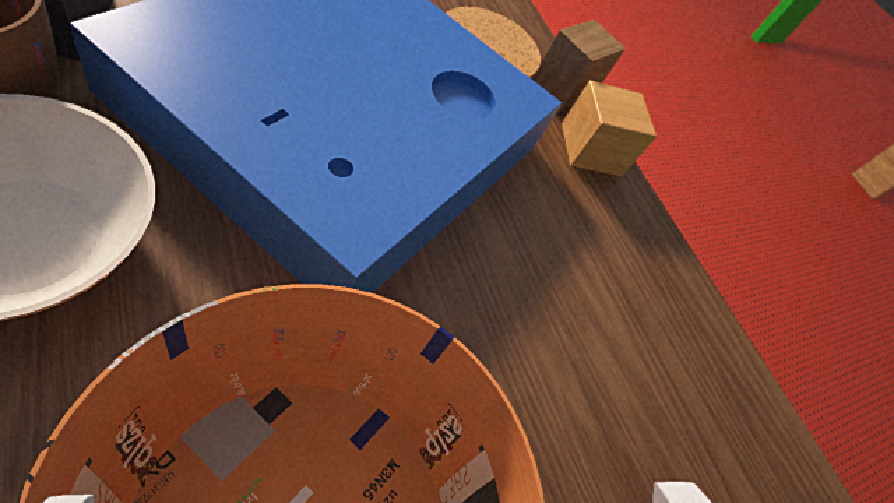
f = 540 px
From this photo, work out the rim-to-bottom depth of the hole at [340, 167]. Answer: 0.7 cm
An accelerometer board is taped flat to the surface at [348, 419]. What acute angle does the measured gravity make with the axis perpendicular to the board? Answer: 0 degrees
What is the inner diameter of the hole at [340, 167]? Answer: 1.4 cm
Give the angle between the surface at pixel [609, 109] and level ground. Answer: 0 degrees
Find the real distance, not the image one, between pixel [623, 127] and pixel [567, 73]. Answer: 7.3 cm
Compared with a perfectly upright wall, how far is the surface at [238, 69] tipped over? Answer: 90 degrees
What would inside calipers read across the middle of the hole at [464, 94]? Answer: 4.6 cm
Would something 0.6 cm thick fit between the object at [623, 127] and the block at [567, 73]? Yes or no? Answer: yes
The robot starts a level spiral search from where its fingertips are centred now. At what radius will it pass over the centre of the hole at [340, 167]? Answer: 18.6 cm
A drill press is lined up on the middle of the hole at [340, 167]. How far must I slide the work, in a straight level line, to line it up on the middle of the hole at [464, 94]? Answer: 11.4 cm
